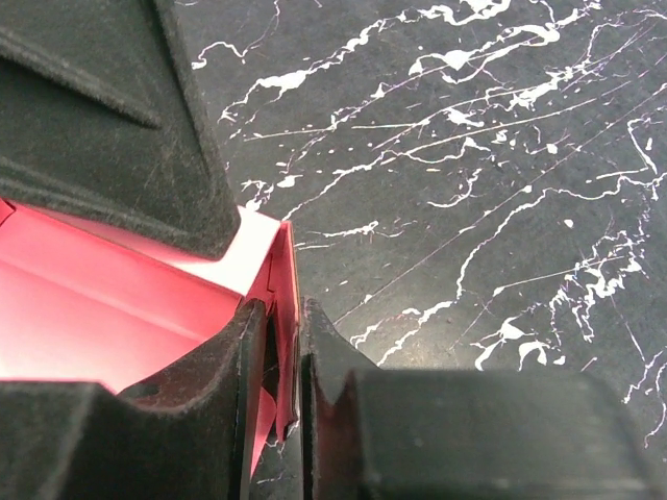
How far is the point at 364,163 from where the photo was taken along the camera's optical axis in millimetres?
236

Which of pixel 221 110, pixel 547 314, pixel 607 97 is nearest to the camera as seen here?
pixel 547 314

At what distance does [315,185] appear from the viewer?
0.224 metres

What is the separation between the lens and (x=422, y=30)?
0.957 ft

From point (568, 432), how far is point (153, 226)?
3.54 inches

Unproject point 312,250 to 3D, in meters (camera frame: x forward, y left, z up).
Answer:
(0.208, 0.010, 0.000)

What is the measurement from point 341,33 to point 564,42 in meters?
0.152

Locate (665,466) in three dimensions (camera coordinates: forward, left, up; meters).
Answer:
(0.192, -0.135, -0.089)

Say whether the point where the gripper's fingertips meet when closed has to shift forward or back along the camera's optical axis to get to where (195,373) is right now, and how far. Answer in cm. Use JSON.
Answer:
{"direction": "back", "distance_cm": 6.7}

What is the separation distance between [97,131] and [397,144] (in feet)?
0.597

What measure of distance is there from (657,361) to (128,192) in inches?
9.20

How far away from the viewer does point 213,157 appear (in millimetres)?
100

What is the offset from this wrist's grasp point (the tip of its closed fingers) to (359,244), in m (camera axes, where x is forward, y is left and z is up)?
(0.066, -0.030, 0.022)

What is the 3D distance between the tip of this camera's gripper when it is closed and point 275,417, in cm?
4.9

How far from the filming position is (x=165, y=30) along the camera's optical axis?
0.083 meters

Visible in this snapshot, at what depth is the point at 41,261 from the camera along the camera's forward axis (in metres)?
0.177

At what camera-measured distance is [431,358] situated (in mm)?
195

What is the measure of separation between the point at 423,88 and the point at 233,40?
114 mm

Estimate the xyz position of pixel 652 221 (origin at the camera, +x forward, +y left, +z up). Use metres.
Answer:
(0.252, -0.170, 0.015)

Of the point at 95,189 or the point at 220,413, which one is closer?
the point at 220,413

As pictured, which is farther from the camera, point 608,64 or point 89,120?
point 608,64

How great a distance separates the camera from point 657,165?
10.69 inches

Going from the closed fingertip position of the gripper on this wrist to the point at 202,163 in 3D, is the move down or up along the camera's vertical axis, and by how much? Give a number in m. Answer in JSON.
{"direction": "up", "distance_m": 0.039}

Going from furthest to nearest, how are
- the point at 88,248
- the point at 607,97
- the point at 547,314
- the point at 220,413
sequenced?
the point at 607,97
the point at 547,314
the point at 88,248
the point at 220,413

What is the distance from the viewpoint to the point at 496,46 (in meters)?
0.296

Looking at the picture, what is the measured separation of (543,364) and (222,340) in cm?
15.7

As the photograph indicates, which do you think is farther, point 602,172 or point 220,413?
point 602,172
